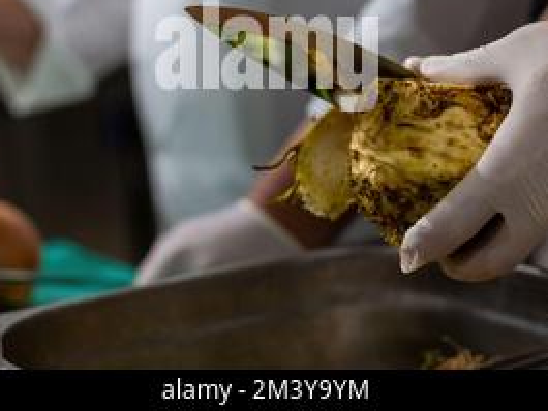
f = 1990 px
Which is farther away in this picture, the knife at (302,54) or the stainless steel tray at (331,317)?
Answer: The stainless steel tray.
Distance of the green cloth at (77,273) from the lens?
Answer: ~1431 mm.
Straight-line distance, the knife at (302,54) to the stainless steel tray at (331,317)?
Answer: ~251 mm.
